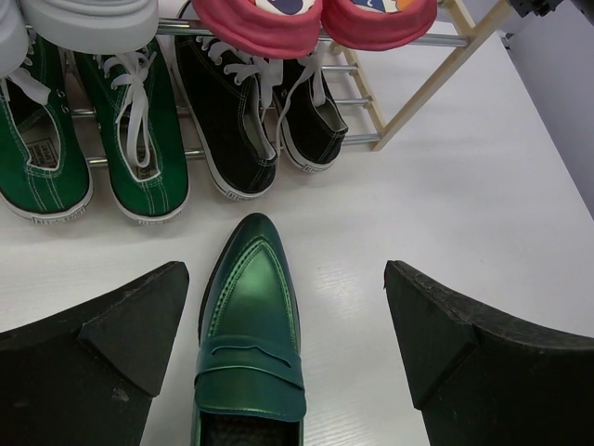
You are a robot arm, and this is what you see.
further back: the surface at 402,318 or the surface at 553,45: The surface at 553,45.
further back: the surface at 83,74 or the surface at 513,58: The surface at 513,58.
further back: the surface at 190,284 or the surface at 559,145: The surface at 559,145.
